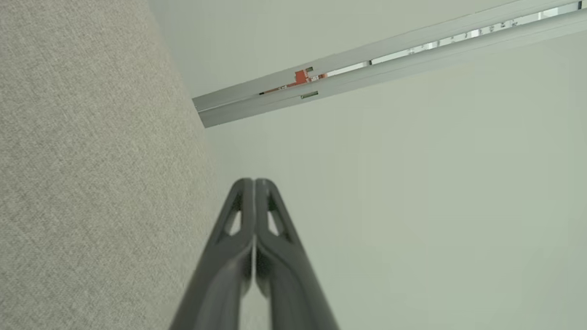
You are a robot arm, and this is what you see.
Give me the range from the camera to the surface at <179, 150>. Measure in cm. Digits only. 32.7
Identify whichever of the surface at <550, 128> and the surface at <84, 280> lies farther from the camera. surface at <550, 128>
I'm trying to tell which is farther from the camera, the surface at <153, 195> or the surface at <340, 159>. surface at <340, 159>
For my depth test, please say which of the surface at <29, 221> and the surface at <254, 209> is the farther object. surface at <29, 221>
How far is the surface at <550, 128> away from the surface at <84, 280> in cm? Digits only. 84.7
